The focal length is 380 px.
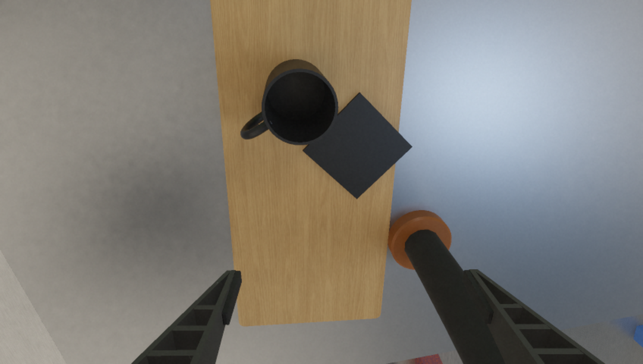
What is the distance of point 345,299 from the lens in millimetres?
590

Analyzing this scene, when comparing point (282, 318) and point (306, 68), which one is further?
point (282, 318)

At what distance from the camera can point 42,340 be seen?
5.086 ft

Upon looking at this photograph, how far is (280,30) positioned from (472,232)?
1.298ft

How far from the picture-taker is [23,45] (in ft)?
1.348

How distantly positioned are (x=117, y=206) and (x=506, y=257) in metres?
0.577

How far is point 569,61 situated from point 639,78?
10.9 cm

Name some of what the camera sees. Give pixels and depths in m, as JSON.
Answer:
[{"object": "tile", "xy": [359, 147], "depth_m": 0.488}, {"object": "mug", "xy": [295, 105], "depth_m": 0.459}]

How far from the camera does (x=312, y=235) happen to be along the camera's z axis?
0.538 metres

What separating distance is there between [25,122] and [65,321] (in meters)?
0.300

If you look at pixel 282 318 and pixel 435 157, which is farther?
pixel 282 318

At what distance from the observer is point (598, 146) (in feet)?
1.746

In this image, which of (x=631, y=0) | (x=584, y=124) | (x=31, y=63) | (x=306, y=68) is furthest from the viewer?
(x=584, y=124)

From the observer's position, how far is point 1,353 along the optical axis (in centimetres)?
155.3

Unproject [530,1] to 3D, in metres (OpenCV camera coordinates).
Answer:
(0.248, -0.215, 0.446)

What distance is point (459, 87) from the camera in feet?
1.570

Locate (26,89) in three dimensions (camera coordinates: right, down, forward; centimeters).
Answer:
(-33.6, -10.6, 42.8)

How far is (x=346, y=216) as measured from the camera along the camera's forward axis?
0.532 meters
